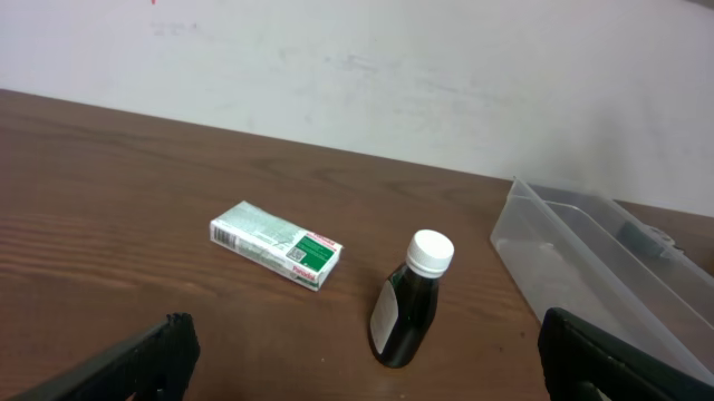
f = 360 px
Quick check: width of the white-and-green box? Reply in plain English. Looks like 49 mm.
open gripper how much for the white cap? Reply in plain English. Around 28 mm across.
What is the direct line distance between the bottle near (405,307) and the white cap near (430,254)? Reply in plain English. Looks like 48 mm.
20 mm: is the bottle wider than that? yes
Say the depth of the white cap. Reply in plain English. 242 mm, roughly.
